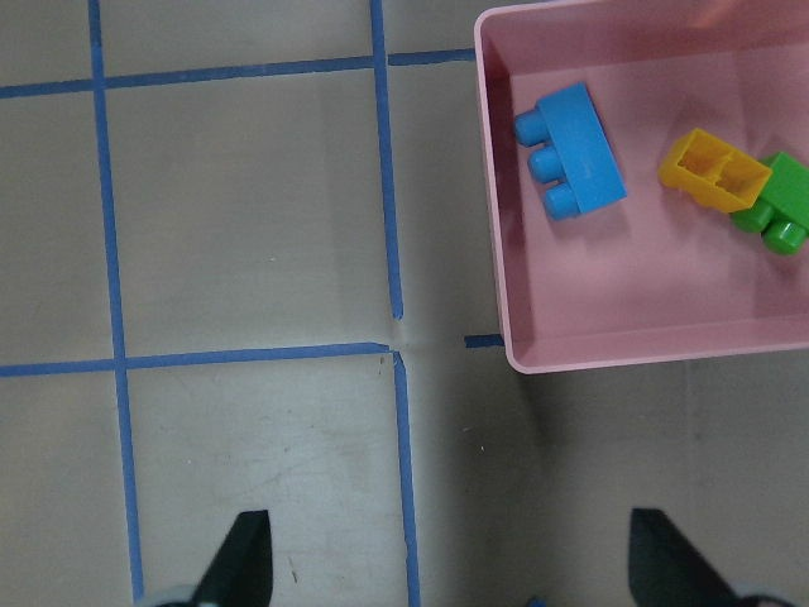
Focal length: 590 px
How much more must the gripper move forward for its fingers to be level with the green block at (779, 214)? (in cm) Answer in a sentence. The gripper's remaining advance to be level with the green block at (779, 214) is 30.6cm.
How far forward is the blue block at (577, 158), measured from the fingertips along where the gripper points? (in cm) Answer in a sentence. In the gripper's forward direction, the gap from the tips to the blue block at (577, 158) measures 30.7cm.
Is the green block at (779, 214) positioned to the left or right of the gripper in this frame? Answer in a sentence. For alignment with the green block at (779, 214), the direction of travel is right.
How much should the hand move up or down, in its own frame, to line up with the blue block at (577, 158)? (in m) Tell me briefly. The gripper should go 0.137m up.
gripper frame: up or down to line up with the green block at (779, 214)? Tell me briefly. Go up.
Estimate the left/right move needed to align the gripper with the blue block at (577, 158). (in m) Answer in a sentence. The off-center distance of the blue block at (577, 158) from the gripper centerline is 0.115m to the right.
